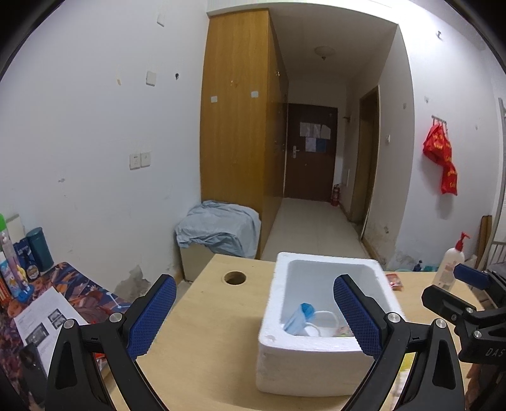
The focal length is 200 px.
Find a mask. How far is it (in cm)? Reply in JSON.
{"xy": [299, 316], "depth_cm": 26.5}
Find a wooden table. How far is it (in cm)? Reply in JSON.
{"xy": [202, 331], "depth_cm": 33.1}
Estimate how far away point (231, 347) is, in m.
0.300
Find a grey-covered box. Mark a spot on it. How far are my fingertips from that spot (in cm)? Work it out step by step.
Where the fingertips would meet: pixel (253, 270), depth ~ 13.1 cm
Grey-covered box: pixel (218, 230), depth ~ 134.5 cm
Ahead = object depth - fingertip depth = 134.5 - 13.1 = 121.4 cm
Right of the fingertips ~ -24.8 cm
Down from the fingertips ~ 4.0 cm
Distance = sqrt(ahead**2 + right**2 + down**2) = sqrt(121.4**2 + (-24.8)**2 + 4.0**2) = 124.0 cm
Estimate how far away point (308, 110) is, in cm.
346.4
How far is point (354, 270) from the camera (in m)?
0.282
